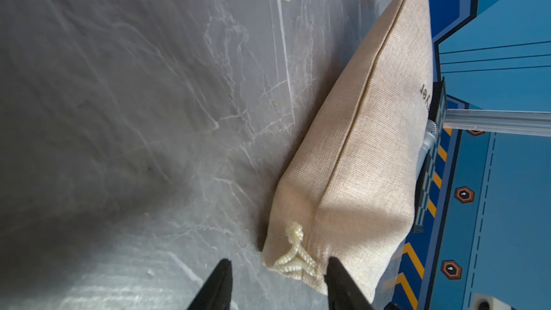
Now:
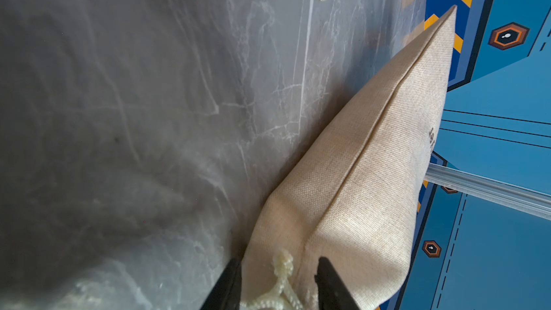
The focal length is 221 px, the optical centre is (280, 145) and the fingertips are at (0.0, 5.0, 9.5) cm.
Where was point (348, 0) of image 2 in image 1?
out of view
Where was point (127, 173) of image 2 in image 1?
[162, 190]
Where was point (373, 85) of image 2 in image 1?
[354, 61]
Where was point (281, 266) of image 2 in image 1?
[293, 235]
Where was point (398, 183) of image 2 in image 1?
[390, 146]
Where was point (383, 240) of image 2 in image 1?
[384, 198]
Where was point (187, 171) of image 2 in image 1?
[205, 178]
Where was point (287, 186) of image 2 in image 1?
[291, 170]
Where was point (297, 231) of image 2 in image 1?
[306, 205]
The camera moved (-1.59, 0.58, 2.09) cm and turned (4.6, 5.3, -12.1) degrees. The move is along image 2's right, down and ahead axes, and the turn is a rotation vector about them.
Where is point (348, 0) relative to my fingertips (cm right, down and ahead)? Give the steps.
Match in image 1: out of view, so can't triangulate
Depth ~ 16.1 cm
Right of the camera ~ 5.0 cm
Down from the camera ~ -9.9 cm
From the fingertips = (right, down, depth) - fingertips = (5.0, -9.9, 16.1) - (0.0, 5.0, 9.5) = (5.0, -14.9, 6.6) cm
Between the fingers? no
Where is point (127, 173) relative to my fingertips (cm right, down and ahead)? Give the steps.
Match in image 1: (162, 190)
Lens distortion: small
With the camera's turn undone = (162, 190) rotated by (-4.6, -5.3, 12.1) degrees = (123, 182)
Parallax in y = 182 - 173 = 9 px, too small to triangulate
Depth ~ 7.8 cm
Right of the camera = (x - centre x) * depth / focal length = (127 - 280) * 7.8 / 221 = -5.4 cm
Down from the camera = (y - centre y) * depth / focal length = (173 - 145) * 7.8 / 221 = 1.0 cm
From the fingertips = (right, down, depth) - fingertips = (-5.4, 1.0, 7.8) - (0.0, 5.0, 9.5) = (-5.4, -4.0, -1.7) cm
Between the fingers? no
